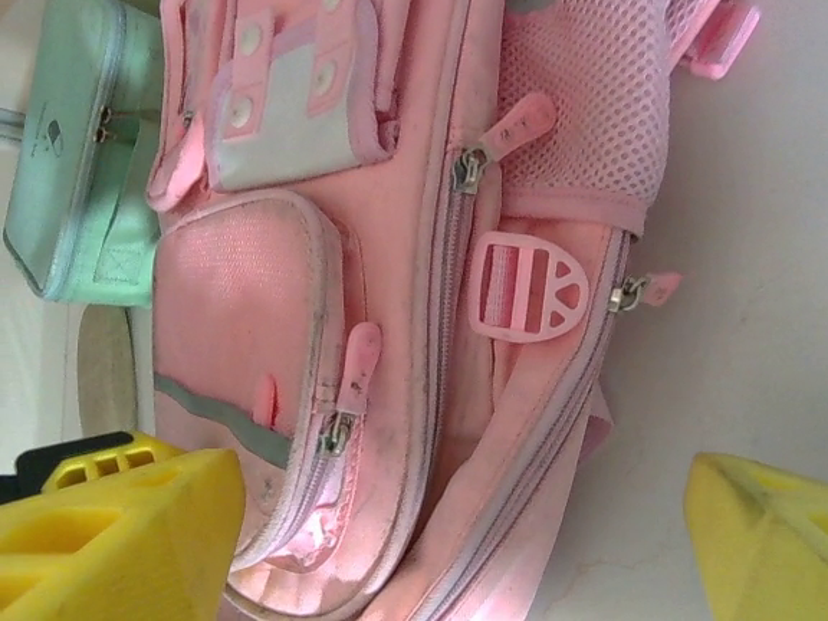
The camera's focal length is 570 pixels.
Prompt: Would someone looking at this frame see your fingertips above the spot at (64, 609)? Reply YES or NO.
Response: YES

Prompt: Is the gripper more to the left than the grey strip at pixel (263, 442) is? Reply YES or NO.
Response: NO

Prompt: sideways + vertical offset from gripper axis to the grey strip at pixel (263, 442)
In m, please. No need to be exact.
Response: left: 0.07 meters, down: 0.07 meters

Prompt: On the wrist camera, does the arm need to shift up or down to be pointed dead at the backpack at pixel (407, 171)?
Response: up

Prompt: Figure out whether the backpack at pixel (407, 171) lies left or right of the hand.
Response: left

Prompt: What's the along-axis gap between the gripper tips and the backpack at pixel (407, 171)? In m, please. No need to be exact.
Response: 0.11 meters

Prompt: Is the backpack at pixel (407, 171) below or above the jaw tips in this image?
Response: above

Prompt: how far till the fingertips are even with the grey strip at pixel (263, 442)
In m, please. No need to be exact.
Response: 0.08 meters

